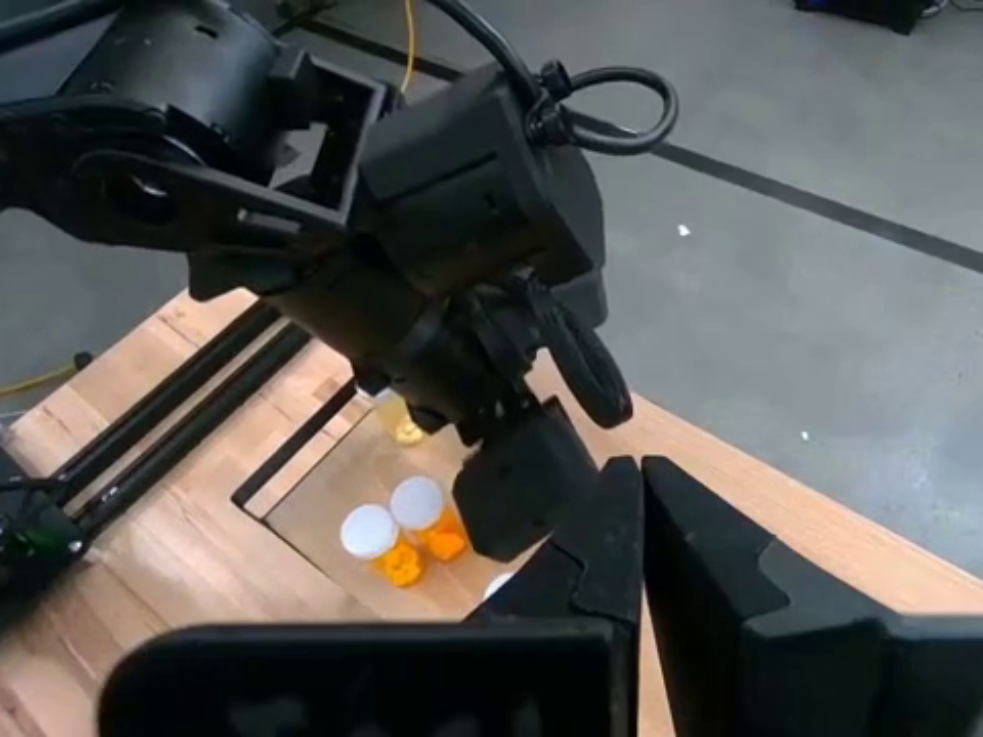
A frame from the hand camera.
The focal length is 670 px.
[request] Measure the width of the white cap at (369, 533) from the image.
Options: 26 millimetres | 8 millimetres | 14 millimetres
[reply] 26 millimetres
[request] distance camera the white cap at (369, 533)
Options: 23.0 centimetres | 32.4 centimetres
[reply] 32.4 centimetres
